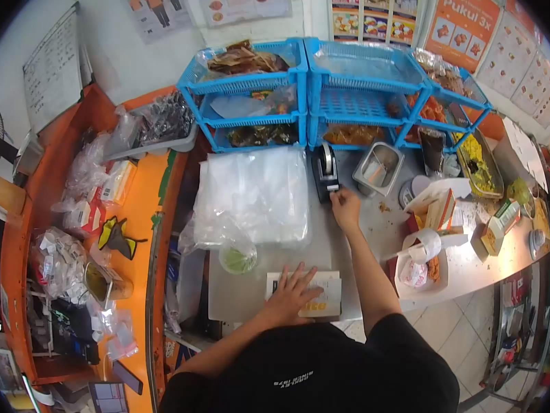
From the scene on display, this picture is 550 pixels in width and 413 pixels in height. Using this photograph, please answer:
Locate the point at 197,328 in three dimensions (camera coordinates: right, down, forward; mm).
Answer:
(-547, 854, 1246)

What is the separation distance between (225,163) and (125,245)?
18.32 inches

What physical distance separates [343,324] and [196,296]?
101.0 centimetres

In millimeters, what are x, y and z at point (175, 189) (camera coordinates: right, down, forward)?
(-378, -66, 744)

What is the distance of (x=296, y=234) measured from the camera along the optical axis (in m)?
0.537

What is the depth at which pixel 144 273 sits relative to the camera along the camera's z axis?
58.7cm

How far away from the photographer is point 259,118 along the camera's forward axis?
1.760ft

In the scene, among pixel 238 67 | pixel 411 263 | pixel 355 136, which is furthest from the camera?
pixel 355 136

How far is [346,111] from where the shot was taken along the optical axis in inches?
22.53

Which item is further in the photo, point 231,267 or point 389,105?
point 389,105

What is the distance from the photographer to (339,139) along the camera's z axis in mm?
671

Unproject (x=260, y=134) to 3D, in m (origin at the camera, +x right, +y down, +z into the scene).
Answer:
(-0.047, -0.246, 0.691)

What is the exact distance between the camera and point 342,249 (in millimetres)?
621

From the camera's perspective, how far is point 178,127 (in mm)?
672

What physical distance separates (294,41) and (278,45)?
49mm

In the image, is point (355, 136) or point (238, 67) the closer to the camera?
point (238, 67)

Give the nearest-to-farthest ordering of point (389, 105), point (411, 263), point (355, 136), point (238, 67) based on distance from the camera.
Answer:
point (238, 67)
point (411, 263)
point (389, 105)
point (355, 136)

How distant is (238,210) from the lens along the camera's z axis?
1.955 feet

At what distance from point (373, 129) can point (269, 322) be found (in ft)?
2.252

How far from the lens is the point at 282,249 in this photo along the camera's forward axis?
0.547 metres

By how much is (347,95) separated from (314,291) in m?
0.576

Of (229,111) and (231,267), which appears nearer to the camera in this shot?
(231,267)

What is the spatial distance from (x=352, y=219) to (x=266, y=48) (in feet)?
1.691
